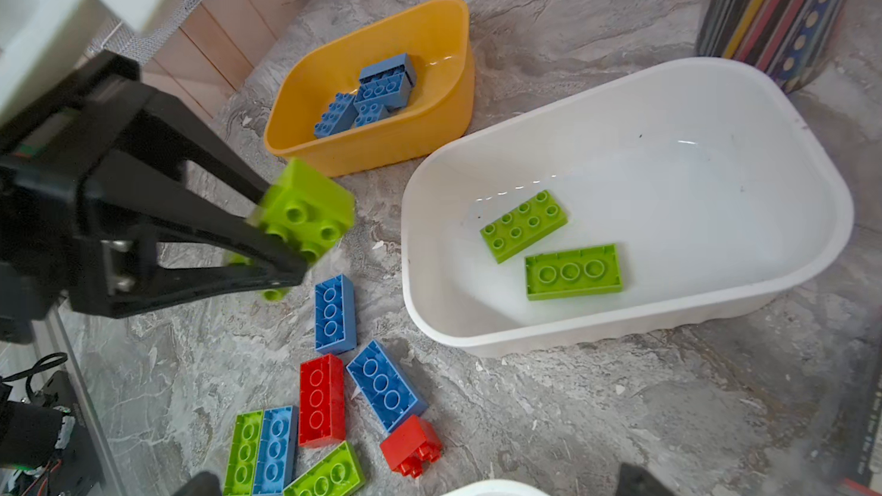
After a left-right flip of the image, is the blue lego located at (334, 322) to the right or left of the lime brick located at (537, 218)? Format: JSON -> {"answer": "right"}
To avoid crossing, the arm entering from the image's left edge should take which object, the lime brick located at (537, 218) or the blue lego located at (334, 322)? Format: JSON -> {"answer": "the blue lego"}
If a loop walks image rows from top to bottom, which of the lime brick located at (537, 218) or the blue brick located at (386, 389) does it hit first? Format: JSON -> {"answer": "the lime brick"}
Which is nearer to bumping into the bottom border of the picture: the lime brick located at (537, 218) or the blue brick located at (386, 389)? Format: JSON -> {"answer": "the blue brick"}
